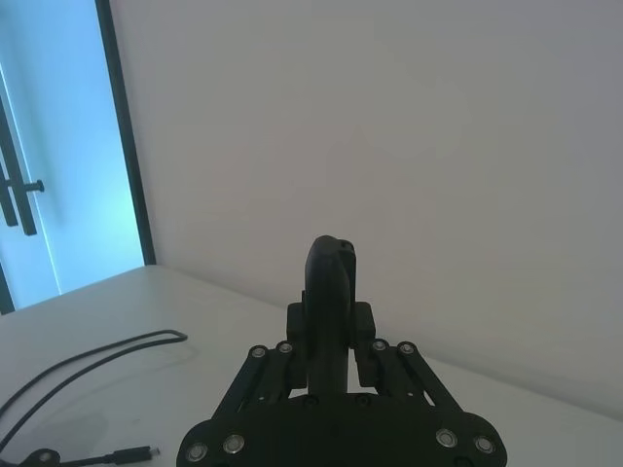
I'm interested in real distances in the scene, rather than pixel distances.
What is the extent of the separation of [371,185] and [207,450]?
15.59 inches

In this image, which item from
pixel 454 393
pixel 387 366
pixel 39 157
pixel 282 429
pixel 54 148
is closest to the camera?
pixel 282 429

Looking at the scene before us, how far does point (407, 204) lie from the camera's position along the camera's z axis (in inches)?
17.42

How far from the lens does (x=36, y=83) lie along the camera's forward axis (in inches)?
41.32

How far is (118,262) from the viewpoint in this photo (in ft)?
3.44

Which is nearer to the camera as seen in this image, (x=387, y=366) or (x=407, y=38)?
(x=387, y=366)

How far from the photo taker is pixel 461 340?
0.45m

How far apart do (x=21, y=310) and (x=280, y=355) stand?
62.7cm

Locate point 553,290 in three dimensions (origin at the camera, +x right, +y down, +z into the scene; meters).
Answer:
(0.237, 0.056, 0.374)

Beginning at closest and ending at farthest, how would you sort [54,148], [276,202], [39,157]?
[276,202] < [54,148] < [39,157]

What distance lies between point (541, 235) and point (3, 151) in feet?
4.92

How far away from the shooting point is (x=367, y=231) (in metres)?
0.48

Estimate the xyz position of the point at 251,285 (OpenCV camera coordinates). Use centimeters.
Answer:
(-10.3, 8.7, 64.0)

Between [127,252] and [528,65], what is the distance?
0.97m

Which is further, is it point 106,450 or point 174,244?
point 174,244

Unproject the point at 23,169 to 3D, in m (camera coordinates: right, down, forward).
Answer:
(-0.951, -0.210, 1.244)

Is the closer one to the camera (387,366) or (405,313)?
(387,366)

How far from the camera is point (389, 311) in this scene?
19.49 inches

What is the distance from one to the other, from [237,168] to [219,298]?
21.0cm

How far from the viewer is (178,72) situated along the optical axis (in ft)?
2.00

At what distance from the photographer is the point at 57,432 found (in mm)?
347

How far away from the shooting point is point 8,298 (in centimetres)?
167.1

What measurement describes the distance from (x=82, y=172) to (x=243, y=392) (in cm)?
111.3
